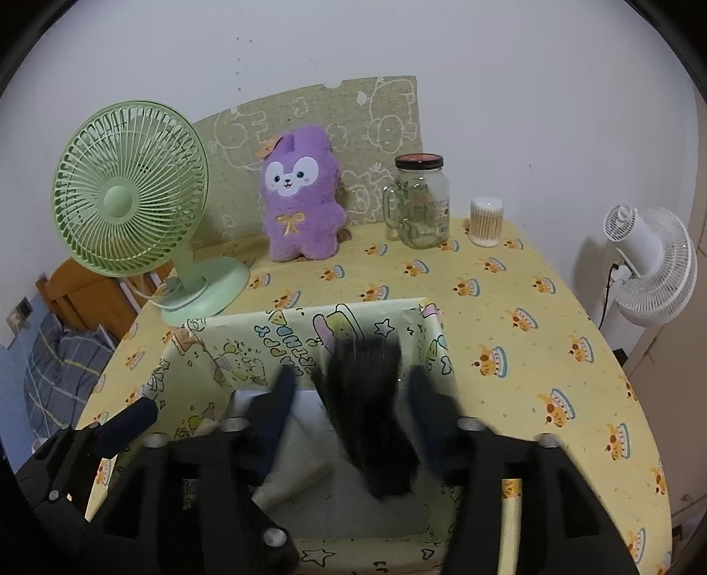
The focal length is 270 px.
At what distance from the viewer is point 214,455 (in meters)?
0.064

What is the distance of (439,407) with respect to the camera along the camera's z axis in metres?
0.089

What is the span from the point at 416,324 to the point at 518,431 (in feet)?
0.429

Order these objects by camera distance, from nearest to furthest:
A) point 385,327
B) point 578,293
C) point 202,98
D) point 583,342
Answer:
point 385,327 < point 583,342 < point 202,98 < point 578,293

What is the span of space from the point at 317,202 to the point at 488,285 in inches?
10.65

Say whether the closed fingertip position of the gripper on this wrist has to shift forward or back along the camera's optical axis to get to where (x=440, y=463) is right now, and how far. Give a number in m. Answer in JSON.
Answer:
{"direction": "back", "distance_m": 0.060}

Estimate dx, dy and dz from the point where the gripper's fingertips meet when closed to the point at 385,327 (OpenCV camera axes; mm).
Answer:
(22, -20, 54)

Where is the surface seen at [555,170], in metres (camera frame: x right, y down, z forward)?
(0.428, -0.277, 0.401)

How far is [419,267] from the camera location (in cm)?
37.5

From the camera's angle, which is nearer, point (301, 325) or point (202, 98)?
point (301, 325)

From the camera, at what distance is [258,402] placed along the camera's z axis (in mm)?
92

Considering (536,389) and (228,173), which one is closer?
(536,389)

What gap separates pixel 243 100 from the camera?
0.354 meters

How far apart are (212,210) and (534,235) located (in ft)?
2.312

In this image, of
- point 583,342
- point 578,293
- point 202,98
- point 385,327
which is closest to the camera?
point 385,327

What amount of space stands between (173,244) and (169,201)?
61mm

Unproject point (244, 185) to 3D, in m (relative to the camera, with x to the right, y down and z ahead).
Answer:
(-0.206, -0.226, 0.463)

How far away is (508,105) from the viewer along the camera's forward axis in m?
0.337

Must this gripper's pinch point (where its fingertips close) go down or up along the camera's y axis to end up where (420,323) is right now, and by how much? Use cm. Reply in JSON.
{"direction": "up", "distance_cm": 2.3}

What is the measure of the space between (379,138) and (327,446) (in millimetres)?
457

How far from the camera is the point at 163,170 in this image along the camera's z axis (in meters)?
0.216

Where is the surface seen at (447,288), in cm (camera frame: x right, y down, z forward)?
(12.2, -1.8, 33.0)

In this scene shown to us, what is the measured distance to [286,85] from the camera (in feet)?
1.123

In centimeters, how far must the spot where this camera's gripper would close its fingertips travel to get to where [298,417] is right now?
11.3

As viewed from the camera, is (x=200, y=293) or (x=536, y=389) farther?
(x=200, y=293)

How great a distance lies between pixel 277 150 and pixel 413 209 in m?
0.238

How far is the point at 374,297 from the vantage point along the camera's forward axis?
13.29 inches
